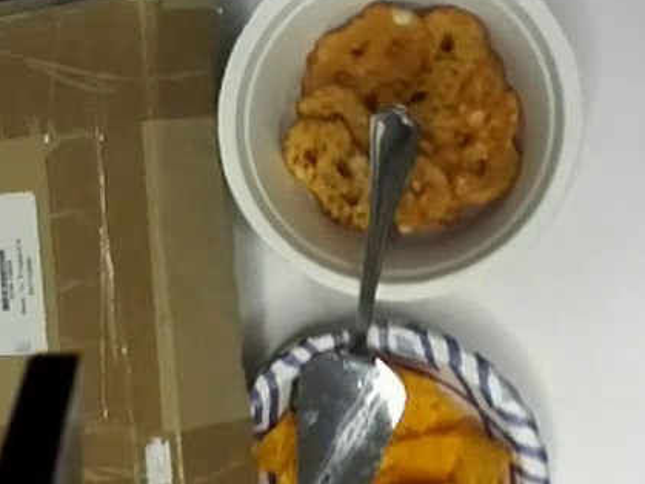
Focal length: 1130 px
the spot at 228,463 range from camera ... 20.5 inches.
the metal cake spatula located at 348,436 camera range ... 21.4 inches.
est. distance the spot at 160,216 to the metal cake spatula located at 348,436 ... 5.6 inches.
the cardboard box located at 97,248 camera range ... 20.0 inches.
the spot at 621,304 depth (from camera) ... 21.5 inches.
estimated depth of the spot at 271,193 ... 20.5 inches.
which farther the spot at 56,463 or the spot at 150,429 ... The spot at 150,429.
